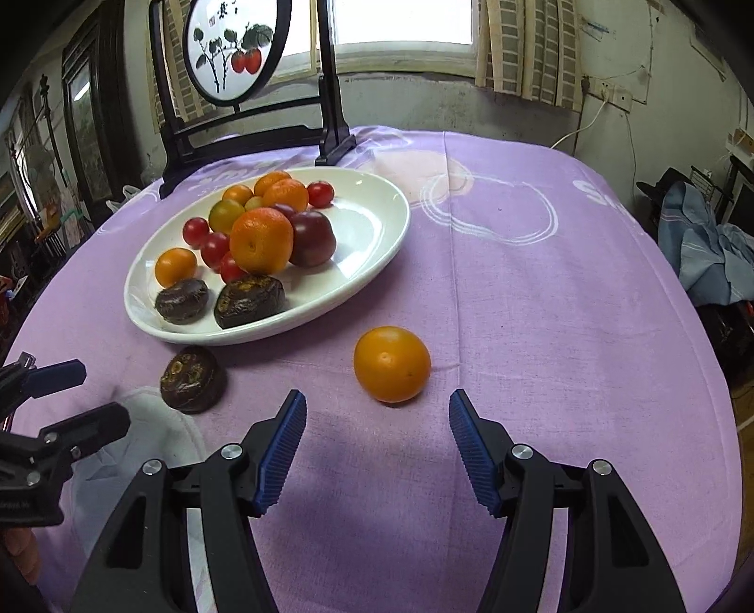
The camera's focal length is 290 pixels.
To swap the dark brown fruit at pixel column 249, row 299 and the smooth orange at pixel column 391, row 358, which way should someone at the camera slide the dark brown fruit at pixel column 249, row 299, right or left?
Right
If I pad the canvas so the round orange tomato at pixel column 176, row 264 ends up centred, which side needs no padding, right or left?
Right
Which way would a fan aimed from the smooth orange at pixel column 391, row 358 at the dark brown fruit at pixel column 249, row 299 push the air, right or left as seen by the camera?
Left
